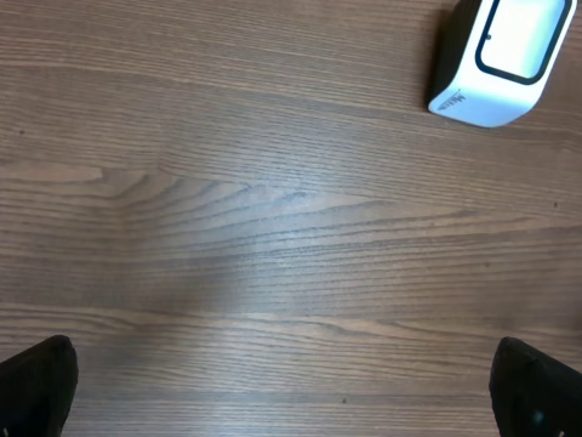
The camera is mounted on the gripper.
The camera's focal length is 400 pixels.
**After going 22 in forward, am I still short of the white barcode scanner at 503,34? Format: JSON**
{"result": false}

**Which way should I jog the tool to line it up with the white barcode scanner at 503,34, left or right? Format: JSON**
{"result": "right"}

